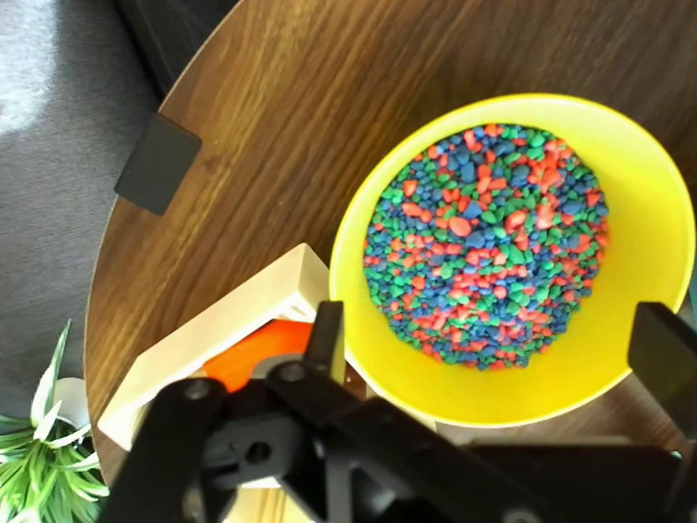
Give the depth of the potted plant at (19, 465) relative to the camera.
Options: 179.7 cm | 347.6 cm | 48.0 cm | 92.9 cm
92.9 cm
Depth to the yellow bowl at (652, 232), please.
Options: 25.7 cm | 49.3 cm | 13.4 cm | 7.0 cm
25.7 cm
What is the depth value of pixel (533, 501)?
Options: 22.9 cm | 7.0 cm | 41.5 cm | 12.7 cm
7.0 cm
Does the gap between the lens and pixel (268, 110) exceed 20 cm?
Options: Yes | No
Yes
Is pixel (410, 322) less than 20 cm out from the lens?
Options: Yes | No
No
